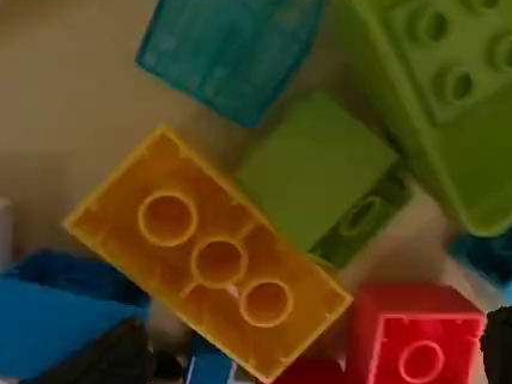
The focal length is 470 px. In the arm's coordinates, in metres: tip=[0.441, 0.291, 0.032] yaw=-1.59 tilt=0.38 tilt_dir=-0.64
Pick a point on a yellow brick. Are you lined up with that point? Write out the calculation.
Yellow brick: at (211, 253)
Going straight down, the gripper lands at: (293, 286)
Error right in the picture ~ -0.021 m
Error up in the picture ~ 0.011 m
Picture right, in the arm's axes = (cos(yaw), sin(yaw)) = (cos(-1.59), sin(-1.59)) = (-0.019, -1.000)
Picture up, in the arm's axes = (-sin(yaw), cos(yaw)) = (1.000, -0.019)
Move = error right * picture right + error up * picture up = -0.021 * (-0.019, -1.000) + 0.011 * (1.000, -0.019) = (0.011, 0.021) m
Goal = tip + move = (0.441, 0.291) + (0.011, 0.021) = (0.452, 0.312) m
Distance to move = sqrt(0.011**2 + 0.021**2) = 0.024 m
Lined up (within 0.02 m)? 0.024 >= 0.02, so no
